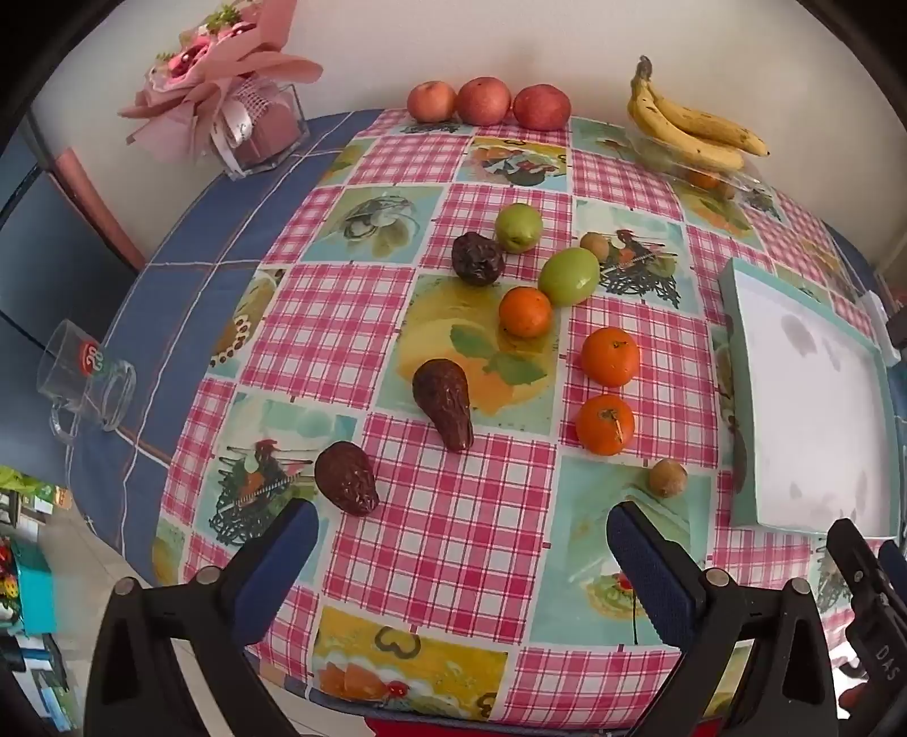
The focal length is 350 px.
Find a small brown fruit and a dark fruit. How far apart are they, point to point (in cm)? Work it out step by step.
Small brown fruit: at (668, 478), depth ~ 17.6 cm
Dark fruit: at (346, 479), depth ~ 18.3 cm
Gap across the image ~ 18.6 cm
Depth gap = 18.3 - 17.6 = 0.7 cm
Total distance = sqrt(gap across the image**2 + depth gap**2) = sqrt(18.6**2 + 0.7**2) = 18.6 cm
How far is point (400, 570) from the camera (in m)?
0.18
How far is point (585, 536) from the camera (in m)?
0.18
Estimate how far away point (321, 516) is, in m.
0.20
